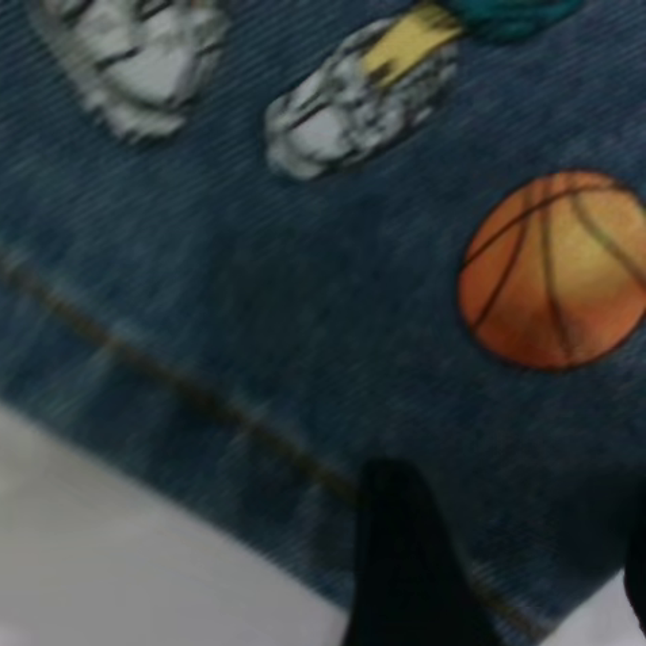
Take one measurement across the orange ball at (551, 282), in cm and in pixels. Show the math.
True size ≈ 2.8 cm
Edges: (551, 175), (551, 370)
Apparent size = 370 − 175 = 195 px
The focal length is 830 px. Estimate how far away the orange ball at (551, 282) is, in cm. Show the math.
Distance from the camera = focal length × true size ÷ apparent size = 830 × 2.8 ÷ 195 = 11.9 cm
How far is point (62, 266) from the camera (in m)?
0.109
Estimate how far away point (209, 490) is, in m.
0.122
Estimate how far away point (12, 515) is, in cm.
12.7
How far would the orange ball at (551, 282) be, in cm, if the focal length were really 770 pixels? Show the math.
Distance from the camera = focal length × true size ÷ apparent size = 770 × 2.8 ÷ 195 = 11.1 cm
